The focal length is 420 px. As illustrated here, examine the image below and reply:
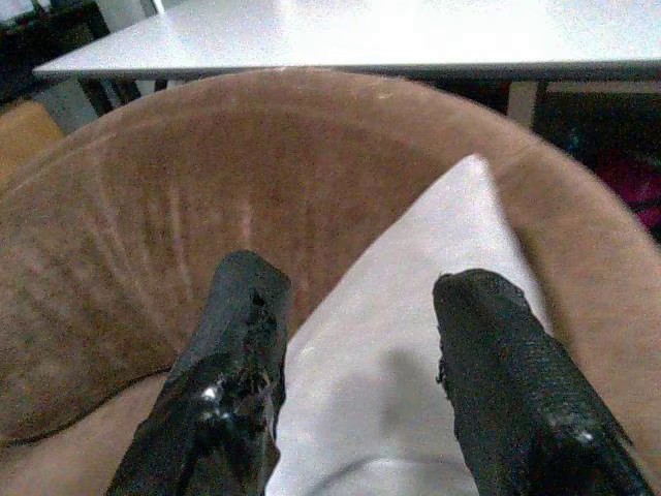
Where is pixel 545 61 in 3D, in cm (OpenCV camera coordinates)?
(20.8, -17.8, 40.6)

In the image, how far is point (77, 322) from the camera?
571mm

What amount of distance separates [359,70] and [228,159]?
0.597ft

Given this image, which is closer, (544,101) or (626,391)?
(626,391)

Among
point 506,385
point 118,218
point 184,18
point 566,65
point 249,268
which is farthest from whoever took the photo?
point 184,18

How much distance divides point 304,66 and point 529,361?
19.40 inches

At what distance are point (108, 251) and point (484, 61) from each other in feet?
1.66

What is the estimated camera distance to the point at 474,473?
0.08m

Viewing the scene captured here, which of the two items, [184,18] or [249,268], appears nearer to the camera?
[249,268]

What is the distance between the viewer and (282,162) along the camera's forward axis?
1.455 ft

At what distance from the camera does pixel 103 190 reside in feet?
1.76

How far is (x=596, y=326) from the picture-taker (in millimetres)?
251

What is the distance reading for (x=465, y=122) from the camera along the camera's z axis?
1.224 ft

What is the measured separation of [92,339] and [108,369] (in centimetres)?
6.1

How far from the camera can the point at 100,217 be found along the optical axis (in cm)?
54.1

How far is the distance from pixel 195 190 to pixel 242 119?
0.10 m

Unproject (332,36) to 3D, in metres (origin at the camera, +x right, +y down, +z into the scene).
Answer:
(0.001, -0.293, 0.592)

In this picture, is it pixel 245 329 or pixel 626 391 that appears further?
pixel 626 391

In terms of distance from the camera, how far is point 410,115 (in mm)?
391

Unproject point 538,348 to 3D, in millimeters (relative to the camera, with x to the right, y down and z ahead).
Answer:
(32, 16, 66)

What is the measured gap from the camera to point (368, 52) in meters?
0.52

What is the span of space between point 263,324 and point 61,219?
57.5 centimetres

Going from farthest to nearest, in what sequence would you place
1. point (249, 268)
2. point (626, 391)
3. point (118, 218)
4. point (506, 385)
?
1. point (118, 218)
2. point (626, 391)
3. point (249, 268)
4. point (506, 385)
